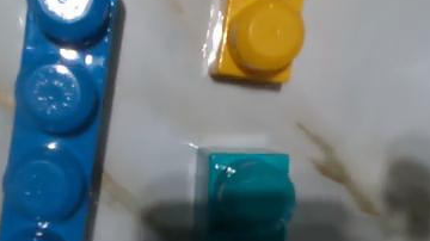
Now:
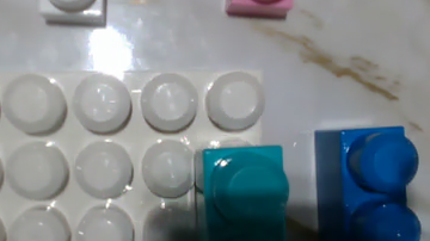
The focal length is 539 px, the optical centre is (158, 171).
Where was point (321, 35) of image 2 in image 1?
out of view
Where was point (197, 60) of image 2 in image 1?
out of view
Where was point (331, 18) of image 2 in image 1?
out of view
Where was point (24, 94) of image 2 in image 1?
out of view
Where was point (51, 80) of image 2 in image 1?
out of view
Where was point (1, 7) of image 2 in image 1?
out of view
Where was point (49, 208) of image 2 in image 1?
out of view
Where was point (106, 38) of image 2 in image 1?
out of view
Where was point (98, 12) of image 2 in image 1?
out of view
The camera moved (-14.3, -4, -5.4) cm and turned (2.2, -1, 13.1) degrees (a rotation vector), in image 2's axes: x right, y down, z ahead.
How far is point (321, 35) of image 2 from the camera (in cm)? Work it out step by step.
In image 1: out of view, so can't triangulate
Estimated depth: about 29.1 cm
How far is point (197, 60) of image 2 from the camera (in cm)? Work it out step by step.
In image 1: out of view, so can't triangulate
Estimated depth: about 28.9 cm
